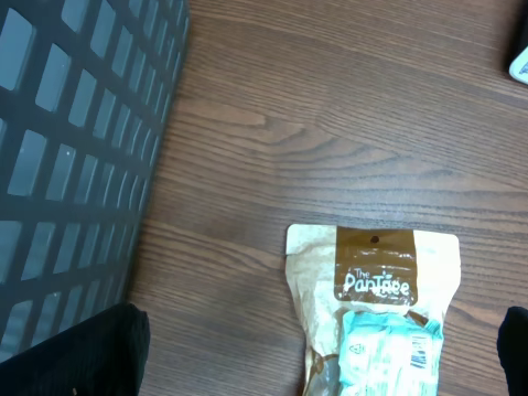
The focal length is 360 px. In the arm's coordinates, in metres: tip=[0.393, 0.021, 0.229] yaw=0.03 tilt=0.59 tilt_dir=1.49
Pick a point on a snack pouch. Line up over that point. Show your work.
Snack pouch: pixel (373, 279)
Where the gripper would land: (295, 269)
Offset right in the picture ≈ 0.064 m
Offset up in the picture ≈ -0.007 m
Picture right, in the arm's axes = (cos(yaw), sin(yaw)) = (cos(0.03), sin(0.03)) = (1.000, 0.030)
Picture up, in the arm's axes = (-sin(yaw), cos(yaw)) = (-0.030, 1.000)
Move = offset right × picture right + offset up × picture up = 0.064 × (1.000, 0.030) + (-0.007) × (-0.030, 1.000) = (0.064, -0.005) m
Goal = tip + move = (0.393, 0.021) + (0.064, -0.005) = (0.457, 0.016) m
Distance to move = √(0.064² + (-0.005)²) = 0.064 m
Lined up to begin with (within 0.02 m)? 0.064 ≥ 0.02, so no
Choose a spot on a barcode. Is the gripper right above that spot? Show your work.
Barcode: pixel (419, 340)
Where the gripper would land: (295, 269)
Offset right in the picture ≈ 0.095 m
Offset up in the picture ≈ -0.050 m
Picture right, in the arm's axes = (cos(yaw), sin(yaw)) = (cos(0.03), sin(0.03)) = (1.000, 0.030)
Picture up, in the arm's axes = (-sin(yaw), cos(yaw)) = (-0.030, 1.000)
Move = offset right × picture right + offset up × picture up = 0.095 × (1.000, 0.030) + (-0.050) × (-0.030, 1.000) = (0.097, -0.047) m
Goal = tip + move = (0.393, 0.021) + (0.097, -0.047) = (0.490, -0.026) m
Distance to move = √(0.097² + (-0.047)²) = 0.108 m
Lined up (within 0.02 m)? 0.108 ≥ 0.02, so no
